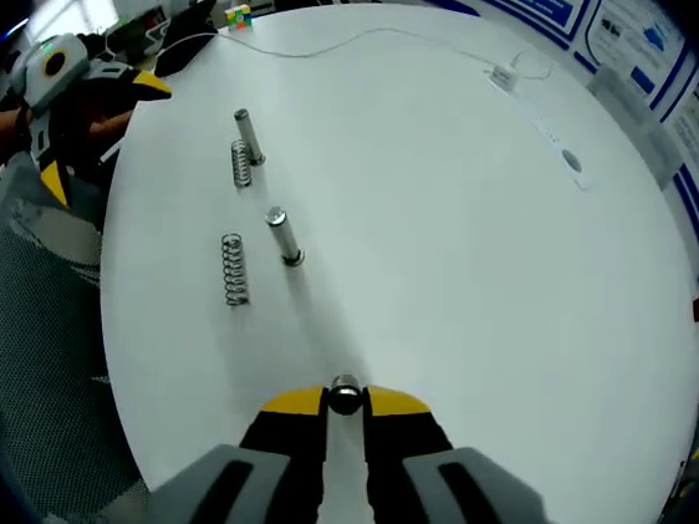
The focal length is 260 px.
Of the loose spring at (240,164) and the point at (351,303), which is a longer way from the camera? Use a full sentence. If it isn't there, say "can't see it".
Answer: Of the two, the loose spring at (240,164) and the point at (351,303), the farther is the loose spring at (240,164).
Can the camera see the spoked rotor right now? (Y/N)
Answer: N
